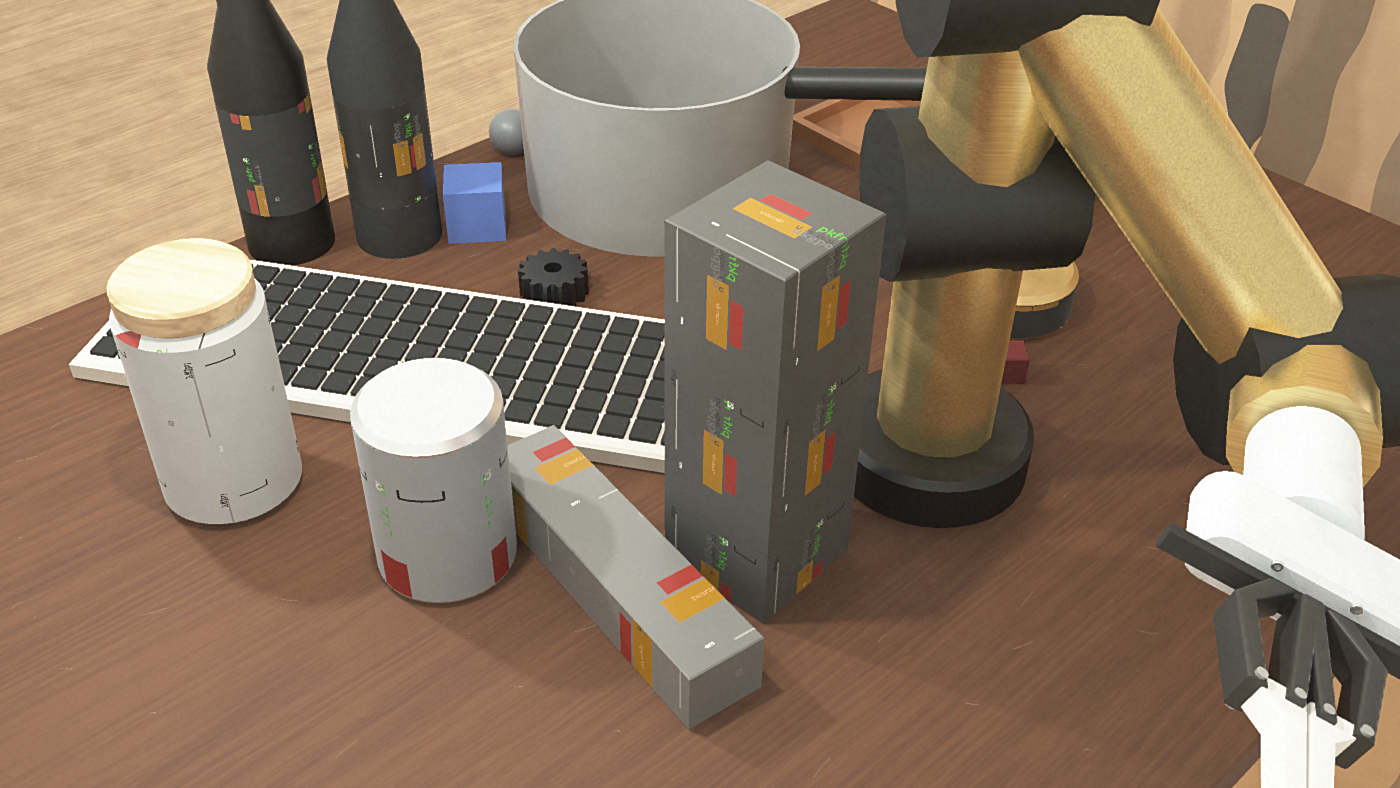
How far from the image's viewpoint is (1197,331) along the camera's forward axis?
672 mm

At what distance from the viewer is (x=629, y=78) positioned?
43.48 inches

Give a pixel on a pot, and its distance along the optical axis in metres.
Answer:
(663, 152), 0.930 metres

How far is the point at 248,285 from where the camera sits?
70.9 centimetres

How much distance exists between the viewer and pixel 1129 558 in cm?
76.6

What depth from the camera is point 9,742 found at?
2.175 ft

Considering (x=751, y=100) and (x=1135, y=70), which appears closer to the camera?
(x=1135, y=70)

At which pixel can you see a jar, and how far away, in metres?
(205,379), 0.707 metres

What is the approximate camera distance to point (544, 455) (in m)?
0.767

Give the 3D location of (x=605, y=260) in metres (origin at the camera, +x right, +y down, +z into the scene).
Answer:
(-0.066, -0.093, 0.980)

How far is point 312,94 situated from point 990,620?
2.253 m

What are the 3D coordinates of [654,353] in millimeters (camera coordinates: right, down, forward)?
(-28, -25, 872)

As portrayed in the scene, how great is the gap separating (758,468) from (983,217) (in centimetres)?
15.9

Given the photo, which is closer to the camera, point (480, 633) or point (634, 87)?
point (480, 633)

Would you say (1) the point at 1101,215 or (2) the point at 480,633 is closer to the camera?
(2) the point at 480,633

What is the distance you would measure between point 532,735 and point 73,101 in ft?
7.779

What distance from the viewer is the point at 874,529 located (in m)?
0.780

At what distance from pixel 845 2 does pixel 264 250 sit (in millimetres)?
619

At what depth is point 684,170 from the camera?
3.090 feet
